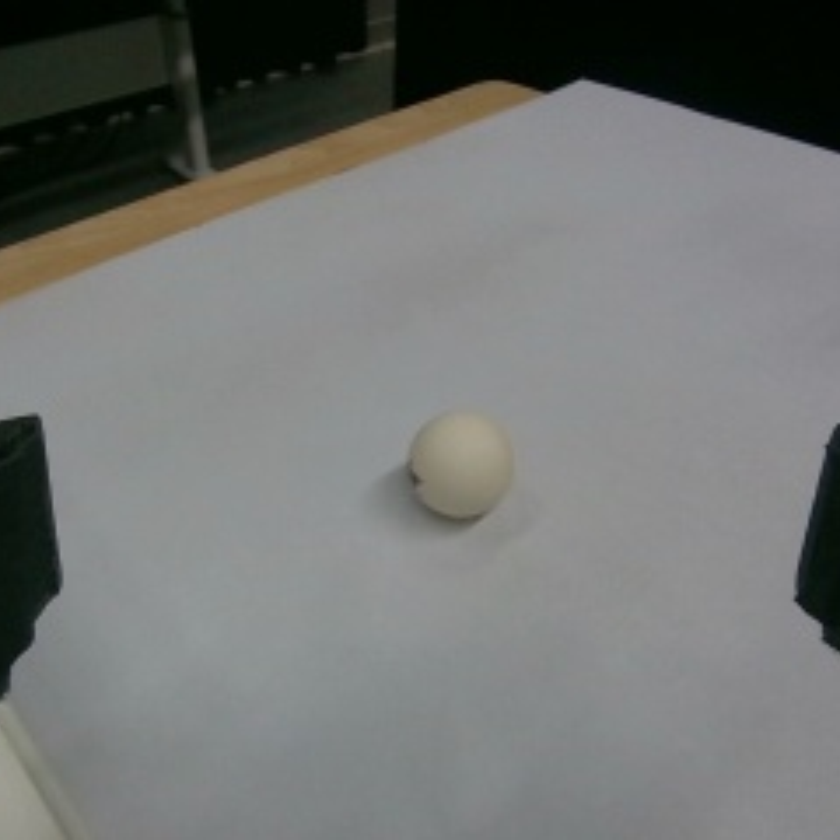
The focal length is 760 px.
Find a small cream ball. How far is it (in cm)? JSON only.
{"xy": [456, 467], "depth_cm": 27.2}
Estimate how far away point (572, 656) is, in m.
0.25
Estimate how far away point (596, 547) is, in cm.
28.4
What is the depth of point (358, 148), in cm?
58.1
